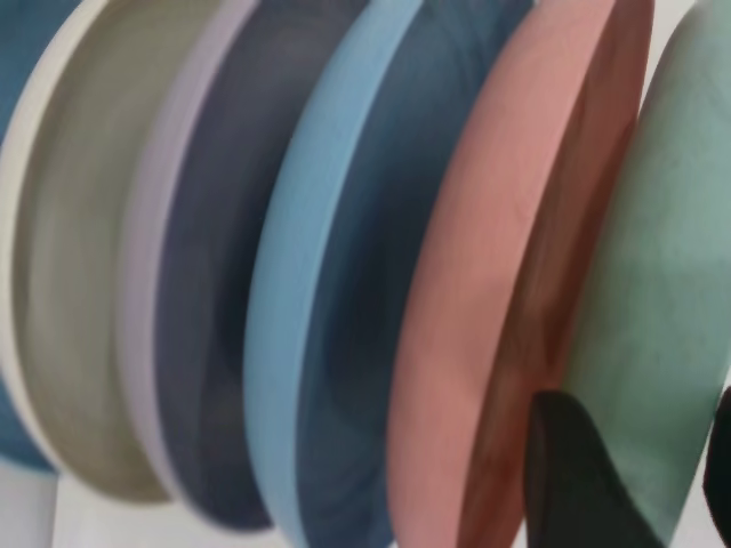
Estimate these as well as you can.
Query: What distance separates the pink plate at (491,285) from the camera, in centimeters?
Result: 12.3 centimeters
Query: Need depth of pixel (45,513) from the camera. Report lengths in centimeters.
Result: 39.7 centimeters
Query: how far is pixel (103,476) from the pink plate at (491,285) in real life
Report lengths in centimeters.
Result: 14.7 centimeters
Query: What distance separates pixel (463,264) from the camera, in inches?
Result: 5.0 inches
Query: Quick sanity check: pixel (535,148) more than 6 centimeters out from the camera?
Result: yes
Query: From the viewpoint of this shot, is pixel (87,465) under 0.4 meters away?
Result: yes
